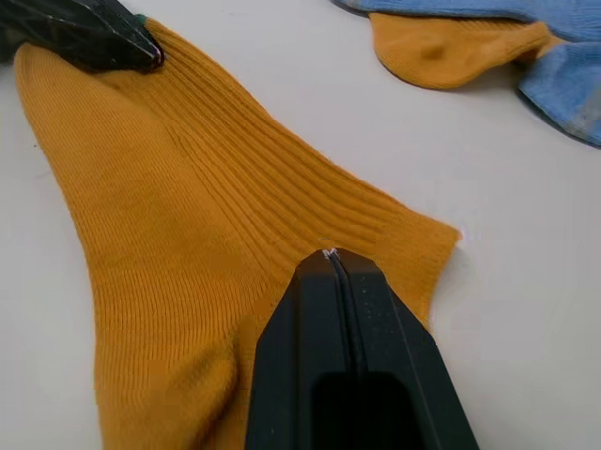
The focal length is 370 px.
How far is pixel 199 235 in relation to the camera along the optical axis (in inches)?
4.26

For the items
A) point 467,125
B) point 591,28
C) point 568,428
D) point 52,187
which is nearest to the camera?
point 568,428

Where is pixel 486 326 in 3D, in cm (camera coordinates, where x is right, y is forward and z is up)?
(5.0, 9.7, -2.7)

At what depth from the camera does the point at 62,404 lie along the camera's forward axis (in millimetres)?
83

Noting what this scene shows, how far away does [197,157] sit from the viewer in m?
0.131

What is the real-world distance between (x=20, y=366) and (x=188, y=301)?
0.139 feet

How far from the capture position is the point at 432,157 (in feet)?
0.454

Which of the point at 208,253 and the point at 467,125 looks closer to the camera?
the point at 208,253

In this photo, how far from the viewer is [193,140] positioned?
13.7 centimetres

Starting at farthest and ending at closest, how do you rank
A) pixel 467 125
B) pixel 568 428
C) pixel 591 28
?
pixel 591 28
pixel 467 125
pixel 568 428

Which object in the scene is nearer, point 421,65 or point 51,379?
point 51,379

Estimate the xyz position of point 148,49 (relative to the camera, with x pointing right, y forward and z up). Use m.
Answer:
(-0.066, 0.159, 0.077)

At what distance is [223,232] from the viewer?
4.32 inches

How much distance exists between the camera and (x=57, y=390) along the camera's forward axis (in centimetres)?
8.5

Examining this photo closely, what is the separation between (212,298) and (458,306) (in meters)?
0.067

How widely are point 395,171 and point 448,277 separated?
0.147ft

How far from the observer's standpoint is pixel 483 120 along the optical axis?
154 millimetres

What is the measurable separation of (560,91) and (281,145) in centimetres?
12.6

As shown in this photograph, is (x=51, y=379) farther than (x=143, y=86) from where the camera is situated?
No

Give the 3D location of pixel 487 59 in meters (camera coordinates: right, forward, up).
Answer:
(0.084, 0.160, 0.073)

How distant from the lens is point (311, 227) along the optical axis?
0.364 feet

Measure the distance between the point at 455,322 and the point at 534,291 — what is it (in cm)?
2.8

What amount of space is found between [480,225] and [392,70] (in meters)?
0.093
